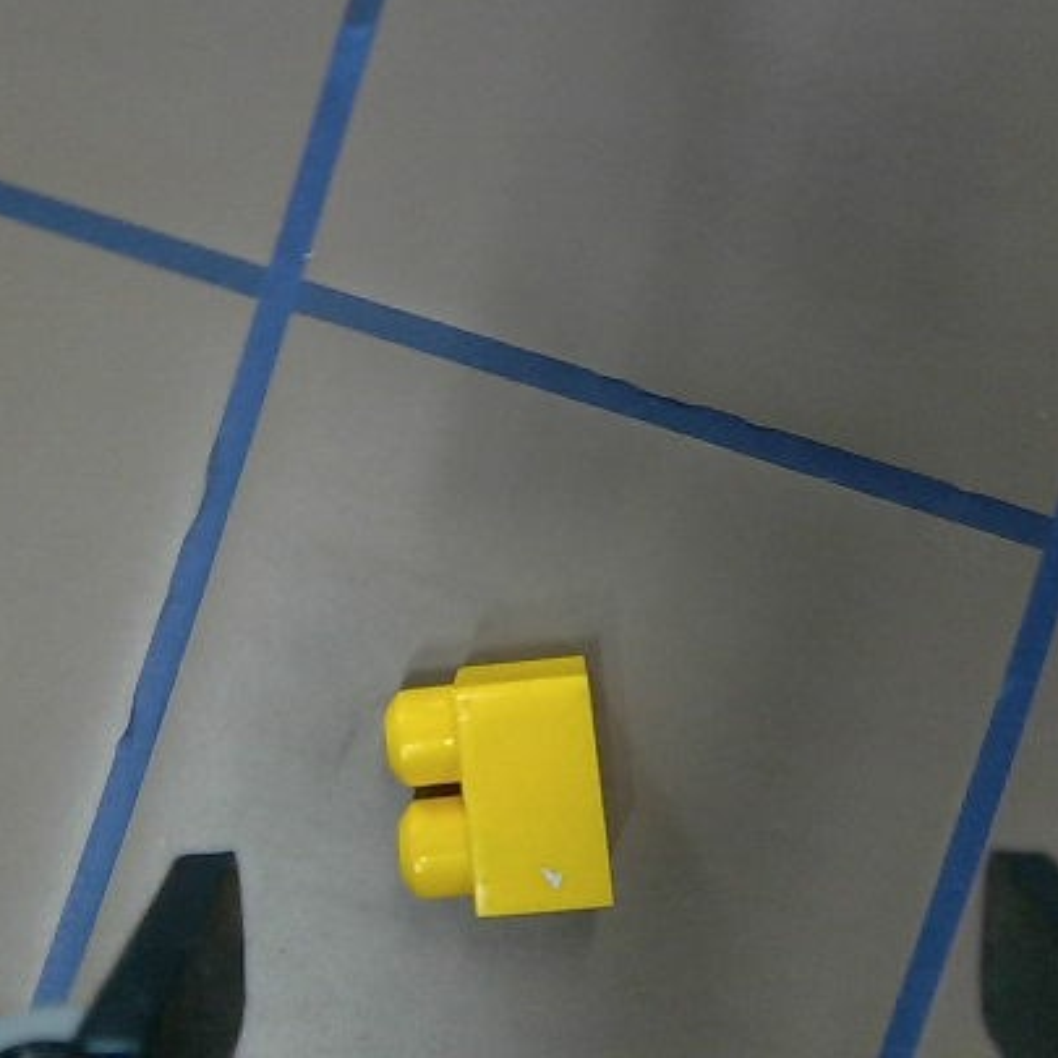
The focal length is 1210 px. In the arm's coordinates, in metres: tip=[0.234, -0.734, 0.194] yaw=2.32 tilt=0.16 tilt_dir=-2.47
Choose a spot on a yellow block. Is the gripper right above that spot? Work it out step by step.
Yellow block: pixel (508, 787)
Spot straight below the gripper: (572, 675)
Gap right in the picture ≈ -0.017 m
Gap up in the picture ≈ -0.030 m
Picture right, in the arm's axes = (cos(yaw), sin(yaw)) = (cos(2.32), sin(2.32)) = (-0.681, 0.732)
Picture up, in the arm's axes = (-sin(yaw), cos(yaw)) = (-0.732, -0.681)
Move = gap right × picture right + gap up × picture up = -0.017 × (-0.681, 0.732) + (-0.030) × (-0.732, -0.681) = (0.034, 0.008) m
Goal = tip + move = (0.234, -0.734) + (0.034, 0.008) = (0.268, -0.726) m
Distance to move = √(0.034² + 0.008²) = 0.035 m
Lined up (within 0.02 m)? 0.035 ≥ 0.02, so no
